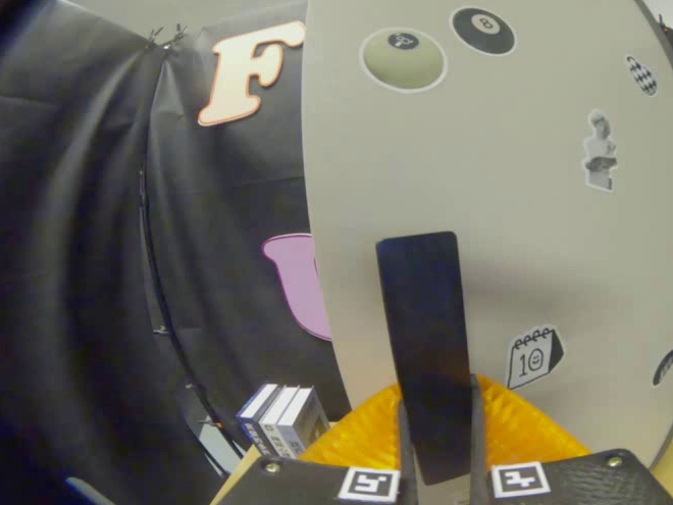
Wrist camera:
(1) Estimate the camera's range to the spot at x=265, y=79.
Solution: 72.4 centimeters.
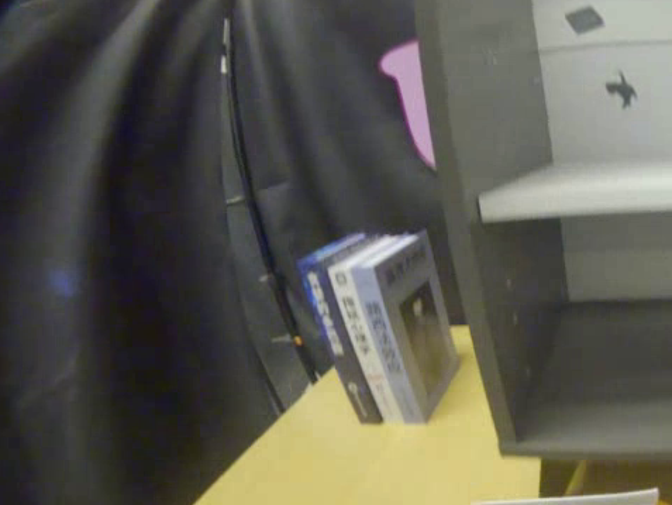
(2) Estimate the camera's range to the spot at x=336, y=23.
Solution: 78.3 centimeters.
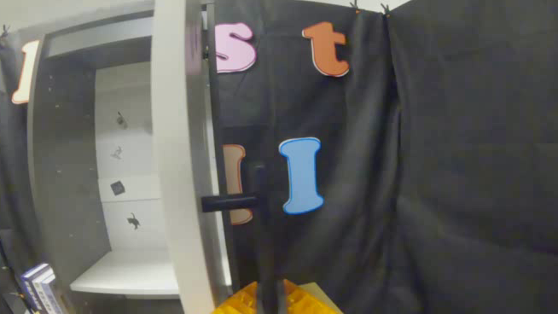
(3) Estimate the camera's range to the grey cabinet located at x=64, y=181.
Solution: 48.9 centimeters.
